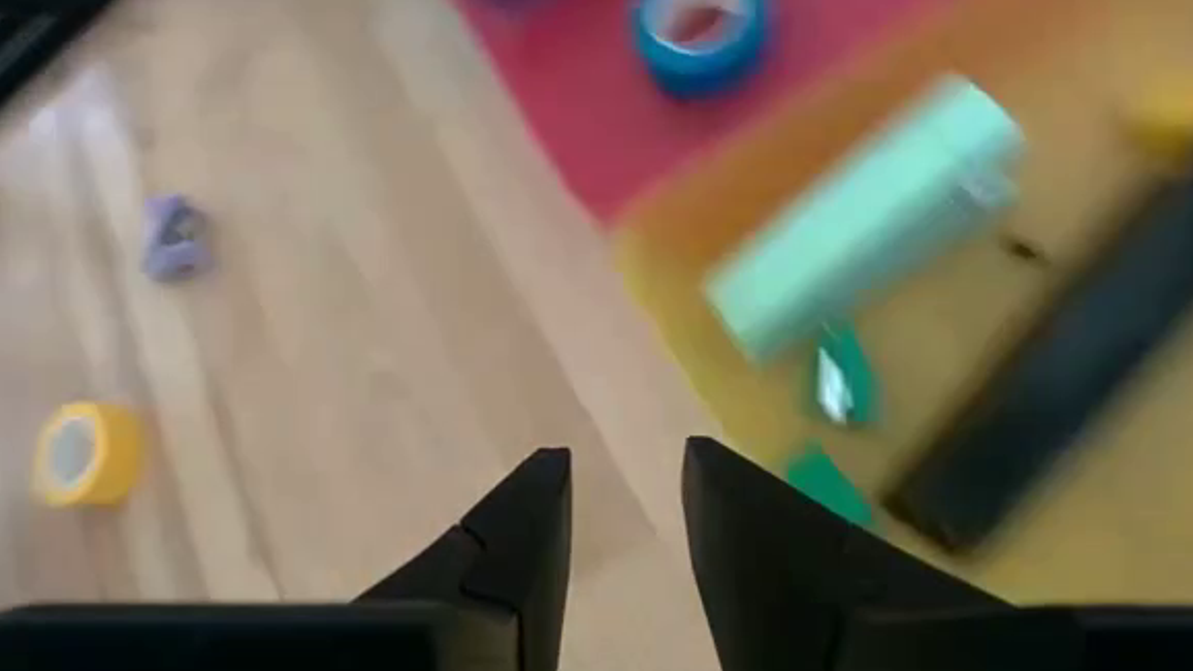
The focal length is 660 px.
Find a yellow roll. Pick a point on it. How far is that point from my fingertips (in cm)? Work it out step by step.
Where the fingertips would meet: at (624, 463), depth ≈ 10.9 cm
Yellow roll: at (87, 457), depth ≈ 39.0 cm
Forward = object depth - fingertip depth = 39.0 - 10.9 = 28.1 cm
Right of the fingertips ≈ -29.2 cm
Down from the fingertips ≈ 4.5 cm
Straight-line distance = sqrt(forward^2 + right^2 + down^2) = sqrt(28.1^2 + (-29.2)^2 + 4.5^2) = 40.8 cm
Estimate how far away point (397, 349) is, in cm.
34.7
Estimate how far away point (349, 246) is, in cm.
37.6
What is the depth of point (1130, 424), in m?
0.225
